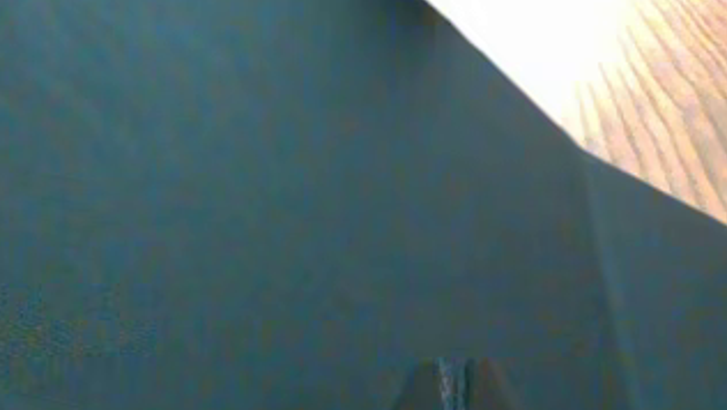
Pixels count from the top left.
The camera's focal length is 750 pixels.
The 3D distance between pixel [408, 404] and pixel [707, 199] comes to 26 cm.
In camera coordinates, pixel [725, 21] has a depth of 33 cm.
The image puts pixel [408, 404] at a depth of 8 cm.
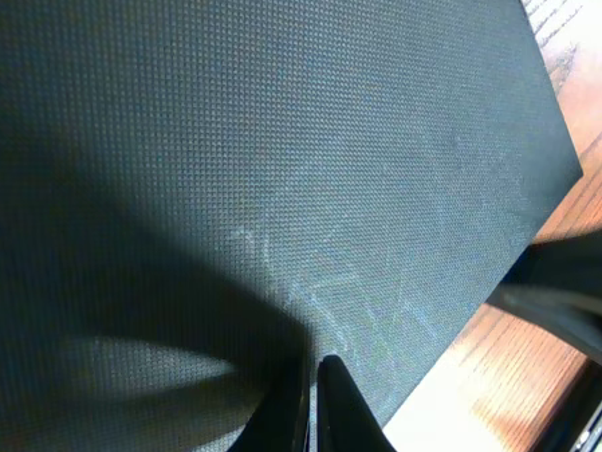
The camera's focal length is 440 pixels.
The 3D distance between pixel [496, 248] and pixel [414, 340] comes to 4 cm.
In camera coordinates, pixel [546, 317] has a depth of 14 cm.
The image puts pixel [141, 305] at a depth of 7 cm.
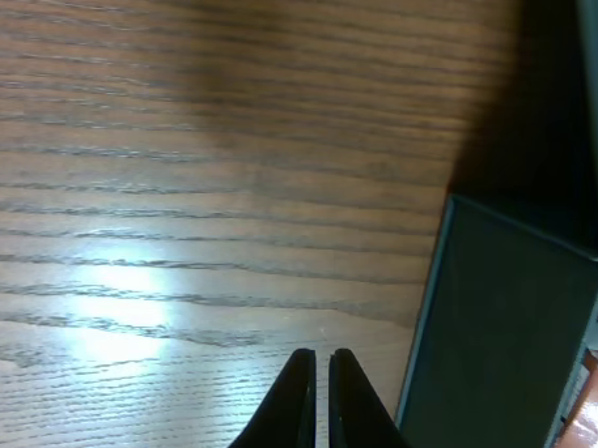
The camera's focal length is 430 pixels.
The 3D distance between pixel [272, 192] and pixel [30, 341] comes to 11 cm.
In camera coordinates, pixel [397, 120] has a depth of 17 cm.
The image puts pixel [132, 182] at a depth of 16 cm.
